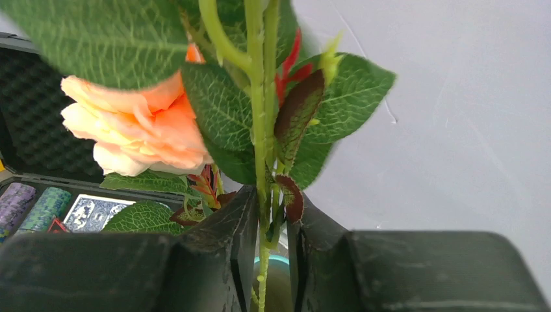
[request] Counting pixel columns from the left edge, does the flower located at 140,125 come before the middle column?
[reply] Yes
[request] Which word, left or right, makes 'the flower located at 140,125 is not to the ___ of the gripper' false from the camera's view?
[reply] Left
[request] Picture a shutter sliding up over the image from the bottom. Which gets covered first: the flower located at 140,125 or the stem located at 232,53?
[reply] The flower
